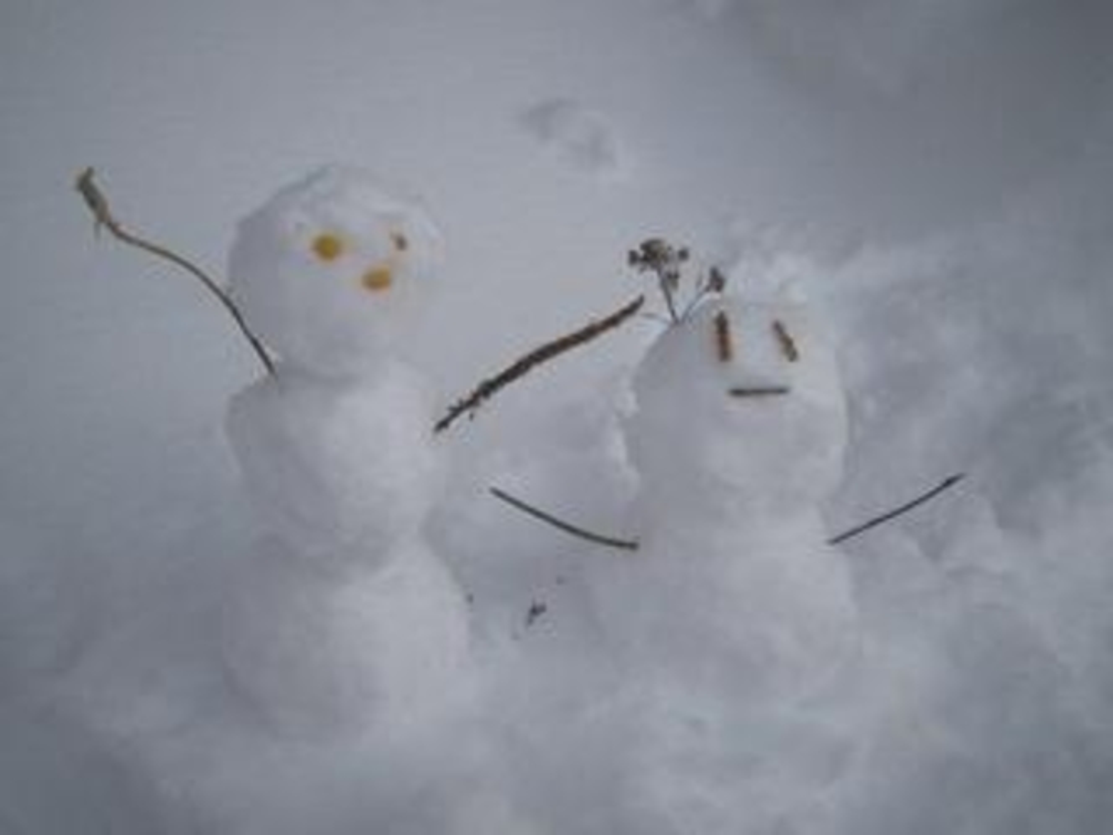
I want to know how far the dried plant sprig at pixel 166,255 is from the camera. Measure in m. About 1.376 m.
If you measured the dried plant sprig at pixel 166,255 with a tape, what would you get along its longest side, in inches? About 6.7 in.
